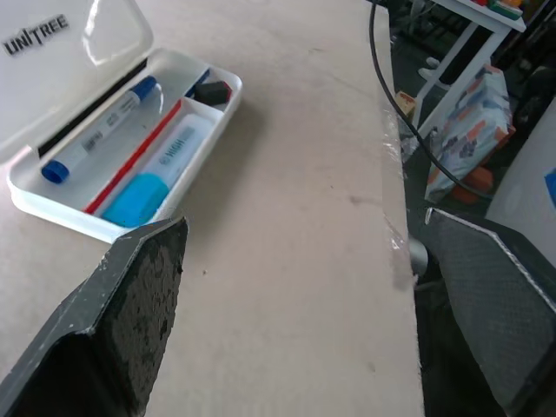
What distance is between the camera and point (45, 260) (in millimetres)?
171

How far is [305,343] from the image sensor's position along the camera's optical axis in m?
0.18

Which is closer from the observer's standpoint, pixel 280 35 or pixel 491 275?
pixel 491 275

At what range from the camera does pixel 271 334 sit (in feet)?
0.60

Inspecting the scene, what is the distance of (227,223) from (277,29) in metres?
0.33

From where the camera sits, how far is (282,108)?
12.99 inches

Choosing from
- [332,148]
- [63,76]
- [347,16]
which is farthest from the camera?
[347,16]

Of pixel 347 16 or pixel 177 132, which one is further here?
pixel 347 16

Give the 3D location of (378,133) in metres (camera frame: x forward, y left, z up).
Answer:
(0.350, -0.102, 0.079)

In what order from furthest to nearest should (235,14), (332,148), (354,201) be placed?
(235,14), (332,148), (354,201)

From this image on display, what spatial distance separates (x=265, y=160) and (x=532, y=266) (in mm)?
223

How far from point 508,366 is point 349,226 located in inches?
7.43

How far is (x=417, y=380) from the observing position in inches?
7.51

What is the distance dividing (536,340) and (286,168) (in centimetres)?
22.5

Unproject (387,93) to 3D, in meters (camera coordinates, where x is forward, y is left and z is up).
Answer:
(0.408, -0.130, 0.140)

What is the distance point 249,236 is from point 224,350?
0.07 m

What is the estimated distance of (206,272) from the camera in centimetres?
19.5

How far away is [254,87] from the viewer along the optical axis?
0.34 meters

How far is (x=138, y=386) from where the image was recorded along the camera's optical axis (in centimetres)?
6.8

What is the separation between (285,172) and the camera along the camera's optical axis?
27.2 centimetres

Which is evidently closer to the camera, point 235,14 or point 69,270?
point 69,270

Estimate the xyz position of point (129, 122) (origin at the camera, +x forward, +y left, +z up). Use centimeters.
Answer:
(25.1, 11.1, 6.5)

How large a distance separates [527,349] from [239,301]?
5.74 inches
